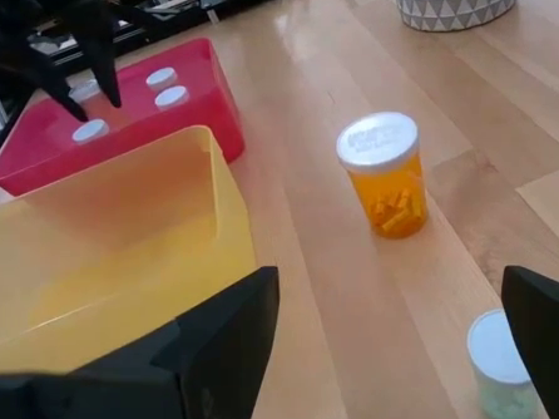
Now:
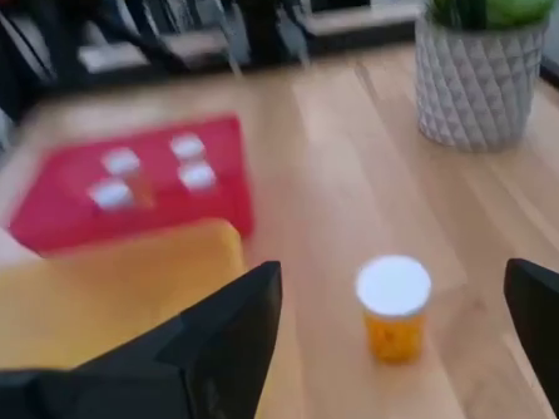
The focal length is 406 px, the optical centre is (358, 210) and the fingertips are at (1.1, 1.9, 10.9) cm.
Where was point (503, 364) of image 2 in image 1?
[518, 216]
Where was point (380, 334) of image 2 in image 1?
[378, 208]
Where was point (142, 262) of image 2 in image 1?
[125, 183]
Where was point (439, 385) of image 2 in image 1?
[451, 248]
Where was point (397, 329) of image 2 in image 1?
[395, 197]
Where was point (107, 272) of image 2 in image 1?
[89, 200]
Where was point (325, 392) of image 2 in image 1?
[331, 276]
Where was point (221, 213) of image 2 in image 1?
[198, 122]
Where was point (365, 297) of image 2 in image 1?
[347, 155]
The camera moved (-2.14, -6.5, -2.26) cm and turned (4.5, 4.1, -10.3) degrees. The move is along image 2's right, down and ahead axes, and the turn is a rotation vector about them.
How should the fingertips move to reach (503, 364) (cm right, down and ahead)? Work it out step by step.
Same point in image 1: (518, 216)
Lens distortion: small
Corrected for the turn = (518, 216) rotated by (-4.5, -4.1, 10.3) degrees = (480, 273)
Disparity in y = 273 − 364 = -91 px
Pixels from centre = 273 − 210 = 63 px
Depth = (focal length × move down − pixels from centre × move ahead) / disparity = (406 × (-6.5) − 63 × (-2.26)) / (-91) = (-2639 − (-142.38)) / (-91) = -2496.62 / (-91) = 27.4 cm
Right of the camera = (x − centre x) × depth / focal length = (503 − 358) × 27.4 / 406 = 9.8 cm
Down from the camera = (y − centre y) × depth / focal length = (364 − 210) × 27.4 / 406 = 10.4 cm
Offset = (right, down, depth) − fingertips = (9.8, 10.4, 27.4) − (1.1, 1.9, 10.9) = (8.7, 8.5, 16.5) cm
Would the fingertips close on that exact spot? no
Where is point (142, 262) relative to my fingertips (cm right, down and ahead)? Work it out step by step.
Same point in image 1: (125, 183)
Lens distortion: small
Corrected for the turn = (125, 183) rotated by (-4.5, -4.1, 10.3) degrees = (93, 169)
Disparity in y = 169 − 262 = -93 px
Pixels from centre = 169 − 210 = -41 px
Depth = (focal length × move down − pixels from centre × move ahead) / disparity = (406 × (-6.5) − (-41) × (-2.26)) / (-93) = (-2639 − 92.66) / (-93) = -2731.66 / (-93) = 29.4 cm
Right of the camera ≈ -15.9 cm
Down from the camera ≈ 3.8 cm
Offset = (right, down, depth) − fingertips = (-15.9, 3.8, 29.4) − (1.1, 1.9, 10.9) = (-17.0, 1.9, 18.5) cm
Would the fingertips close on that exact spot? no
